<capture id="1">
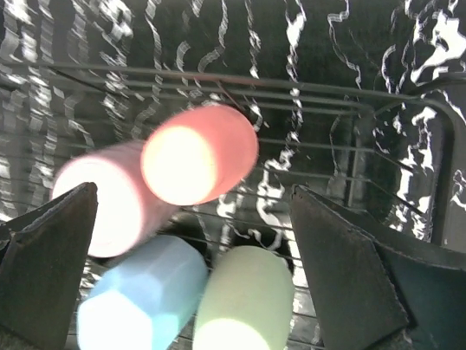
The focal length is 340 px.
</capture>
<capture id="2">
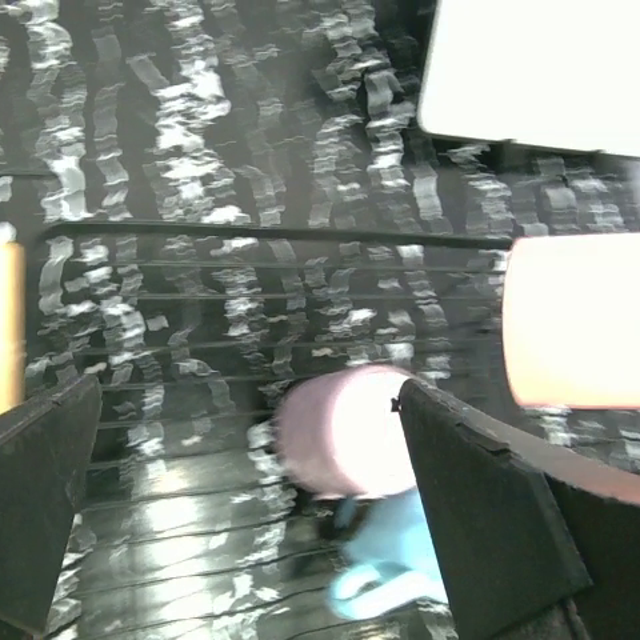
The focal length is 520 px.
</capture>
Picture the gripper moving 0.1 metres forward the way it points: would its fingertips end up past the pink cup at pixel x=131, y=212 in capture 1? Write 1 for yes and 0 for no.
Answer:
1
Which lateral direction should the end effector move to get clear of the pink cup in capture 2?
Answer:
Left.
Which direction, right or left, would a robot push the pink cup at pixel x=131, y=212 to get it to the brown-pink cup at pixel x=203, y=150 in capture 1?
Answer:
Right.
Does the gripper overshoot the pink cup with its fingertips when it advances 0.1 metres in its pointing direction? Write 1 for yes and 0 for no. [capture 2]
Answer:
1
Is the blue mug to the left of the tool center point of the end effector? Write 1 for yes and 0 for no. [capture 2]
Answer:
0
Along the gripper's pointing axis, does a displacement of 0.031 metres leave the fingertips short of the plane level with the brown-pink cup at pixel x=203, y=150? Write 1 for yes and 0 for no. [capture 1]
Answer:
1
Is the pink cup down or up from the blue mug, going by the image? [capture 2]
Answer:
Up.
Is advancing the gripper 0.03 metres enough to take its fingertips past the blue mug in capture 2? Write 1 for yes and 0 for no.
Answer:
1
